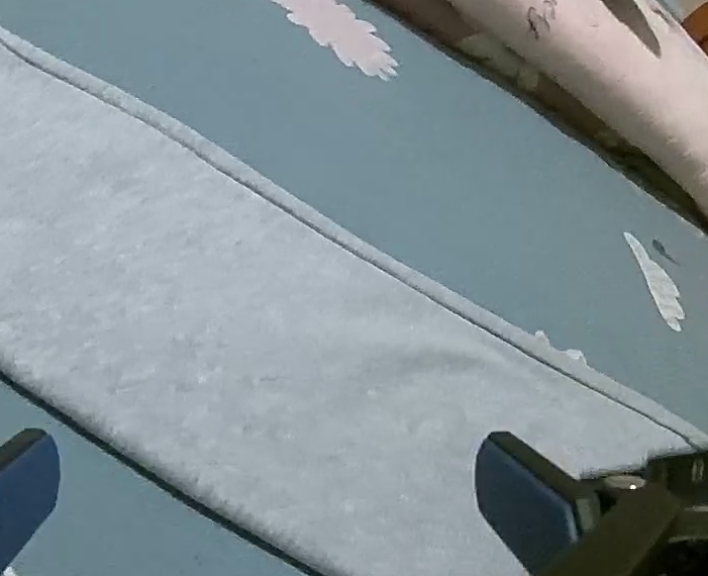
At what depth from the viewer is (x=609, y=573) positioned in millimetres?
77

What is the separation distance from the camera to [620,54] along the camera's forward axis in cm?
83.3

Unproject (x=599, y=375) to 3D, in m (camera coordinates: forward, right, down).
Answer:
(0.482, 0.165, 0.059)

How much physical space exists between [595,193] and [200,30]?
0.470 m

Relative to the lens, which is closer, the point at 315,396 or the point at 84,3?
the point at 315,396

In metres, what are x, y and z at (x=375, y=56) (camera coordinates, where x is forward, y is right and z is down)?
(0.656, 0.022, -0.208)

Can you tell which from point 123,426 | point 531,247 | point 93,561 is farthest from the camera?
point 531,247

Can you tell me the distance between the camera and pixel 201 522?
241 mm

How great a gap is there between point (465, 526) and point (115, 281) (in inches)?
7.08

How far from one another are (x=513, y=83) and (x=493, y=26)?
0.092 metres

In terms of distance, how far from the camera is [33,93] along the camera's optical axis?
1.072 ft

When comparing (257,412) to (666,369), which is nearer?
(257,412)

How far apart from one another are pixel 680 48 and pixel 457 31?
36.3cm

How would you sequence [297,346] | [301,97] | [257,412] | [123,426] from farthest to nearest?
[301,97]
[297,346]
[257,412]
[123,426]

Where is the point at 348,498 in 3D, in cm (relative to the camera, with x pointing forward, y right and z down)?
(28.6, -0.1, 8.2)

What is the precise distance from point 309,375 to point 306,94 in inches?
10.13

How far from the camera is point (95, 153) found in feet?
1.073

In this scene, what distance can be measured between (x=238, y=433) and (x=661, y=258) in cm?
62.3

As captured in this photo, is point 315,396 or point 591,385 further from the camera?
point 591,385

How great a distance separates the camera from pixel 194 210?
0.344m

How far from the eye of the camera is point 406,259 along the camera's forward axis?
0.437 m

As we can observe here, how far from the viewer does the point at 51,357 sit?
0.241 m

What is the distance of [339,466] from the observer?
0.970ft
